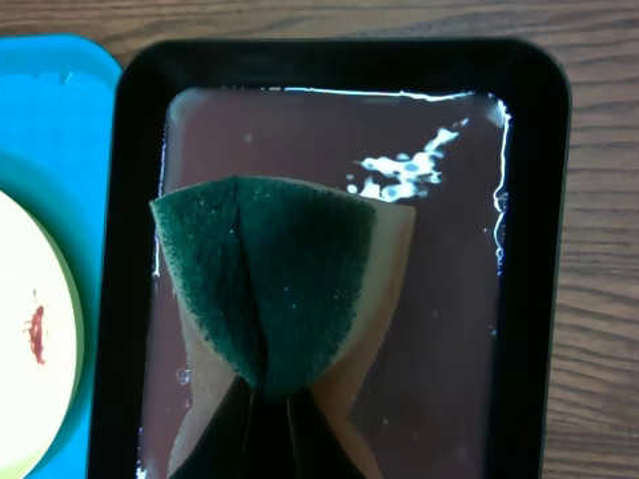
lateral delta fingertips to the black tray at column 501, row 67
9.5 centimetres right
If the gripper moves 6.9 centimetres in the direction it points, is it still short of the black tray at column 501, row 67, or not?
yep
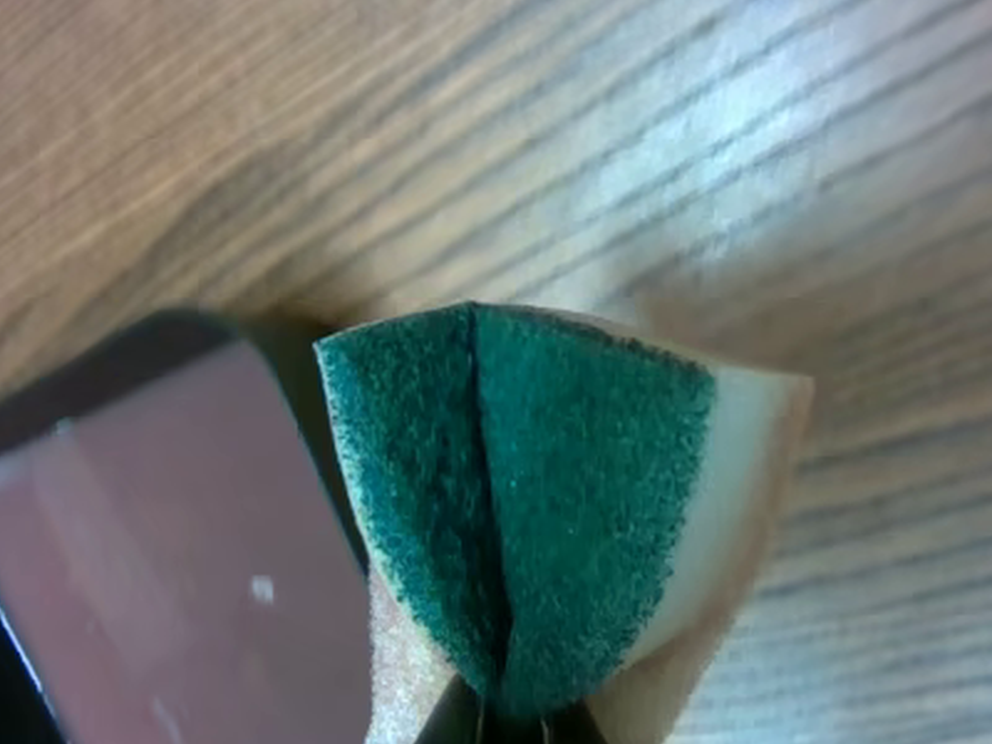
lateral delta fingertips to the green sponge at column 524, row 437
0.2 centimetres right
